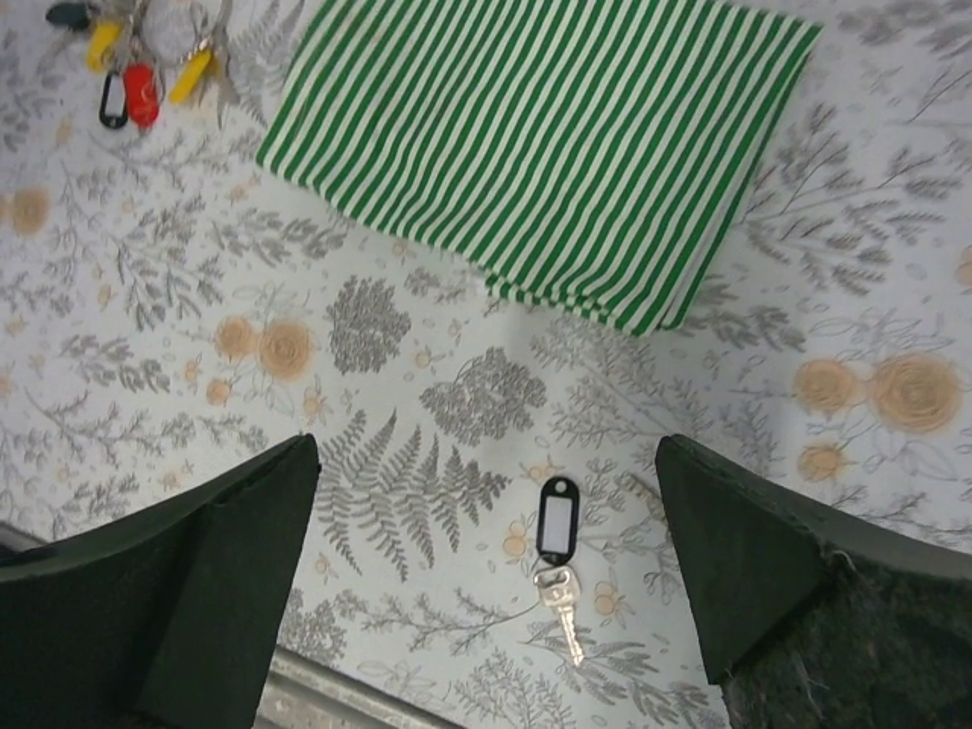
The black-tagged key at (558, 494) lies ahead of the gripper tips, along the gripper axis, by 3.1 inches.
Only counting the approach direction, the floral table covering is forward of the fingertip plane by 8.3 inches.
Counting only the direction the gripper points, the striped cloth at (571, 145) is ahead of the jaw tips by 9.3 inches.
